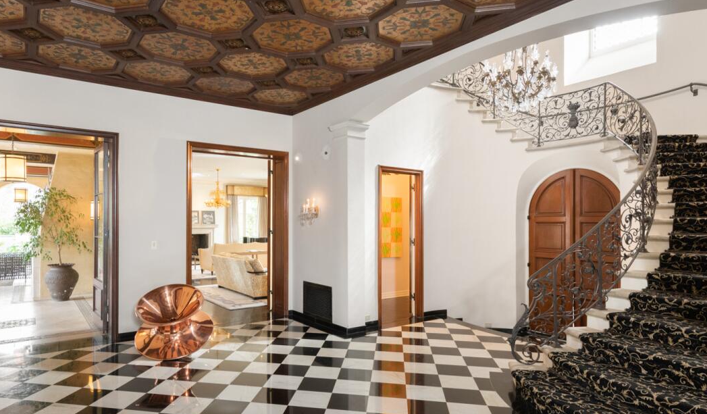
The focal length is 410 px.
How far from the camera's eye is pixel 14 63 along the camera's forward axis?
166 inches

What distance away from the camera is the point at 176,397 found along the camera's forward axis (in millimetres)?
3199

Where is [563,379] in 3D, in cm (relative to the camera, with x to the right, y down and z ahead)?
(165, 138, 339)

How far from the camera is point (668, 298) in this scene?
11.9 ft

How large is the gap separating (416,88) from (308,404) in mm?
3497

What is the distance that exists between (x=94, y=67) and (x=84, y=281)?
17.5 ft

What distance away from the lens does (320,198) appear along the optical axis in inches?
232

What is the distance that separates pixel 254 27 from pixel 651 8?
301 cm

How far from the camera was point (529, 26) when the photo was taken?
360cm

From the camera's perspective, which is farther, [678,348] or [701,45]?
[701,45]

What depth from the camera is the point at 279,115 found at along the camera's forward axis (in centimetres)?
638

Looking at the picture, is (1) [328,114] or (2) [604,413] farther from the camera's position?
(1) [328,114]

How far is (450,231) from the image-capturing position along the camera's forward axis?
23.1 feet

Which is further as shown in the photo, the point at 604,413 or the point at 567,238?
the point at 567,238

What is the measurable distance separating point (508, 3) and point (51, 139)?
22.9 ft

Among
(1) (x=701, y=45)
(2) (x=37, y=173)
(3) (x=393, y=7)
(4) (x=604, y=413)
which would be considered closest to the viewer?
(4) (x=604, y=413)

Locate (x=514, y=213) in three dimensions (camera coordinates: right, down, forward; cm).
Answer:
(265, 13, 721)

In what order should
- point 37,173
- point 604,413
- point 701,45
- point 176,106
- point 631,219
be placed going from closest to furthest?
point 604,413 < point 631,219 < point 176,106 < point 701,45 < point 37,173

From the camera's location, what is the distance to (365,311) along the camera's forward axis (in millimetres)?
5685

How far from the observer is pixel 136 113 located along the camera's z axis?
16.6 ft

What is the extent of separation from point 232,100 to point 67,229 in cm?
489

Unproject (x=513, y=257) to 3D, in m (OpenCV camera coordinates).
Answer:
(2.65, 0.88, 7.23)

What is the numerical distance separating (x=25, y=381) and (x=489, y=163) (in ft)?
22.9
